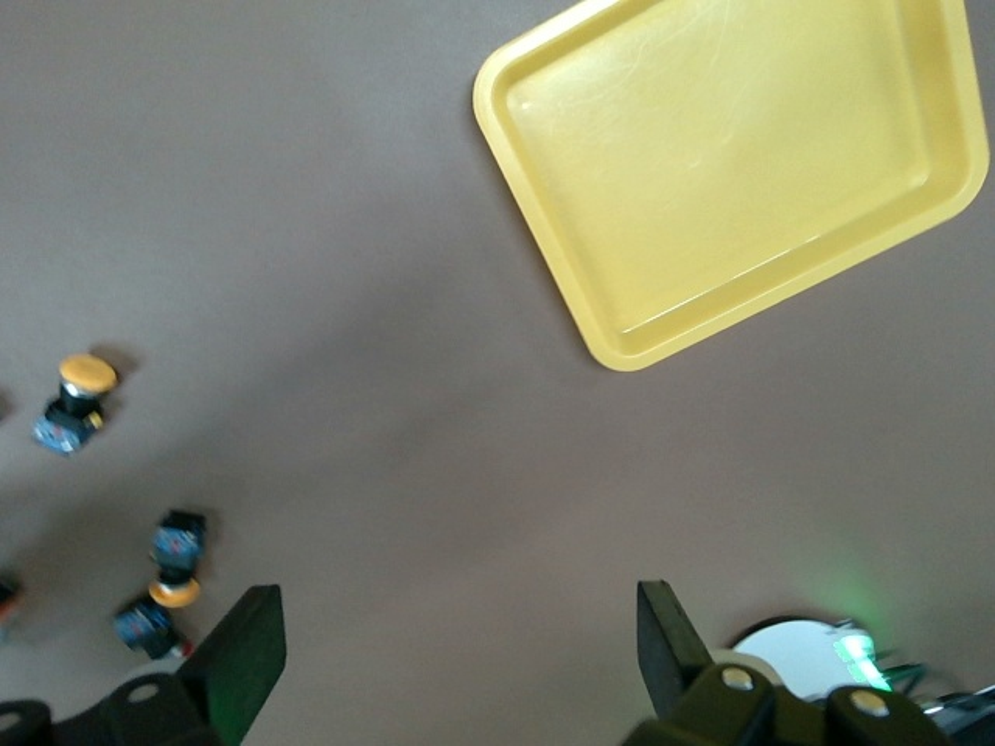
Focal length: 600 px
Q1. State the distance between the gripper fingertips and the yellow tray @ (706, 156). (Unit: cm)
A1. 41.3 centimetres

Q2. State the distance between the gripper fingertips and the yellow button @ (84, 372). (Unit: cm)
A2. 44.5 centimetres

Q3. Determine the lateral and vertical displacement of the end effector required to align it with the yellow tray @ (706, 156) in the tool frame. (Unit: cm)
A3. right 17.3 centimetres and up 19.3 centimetres

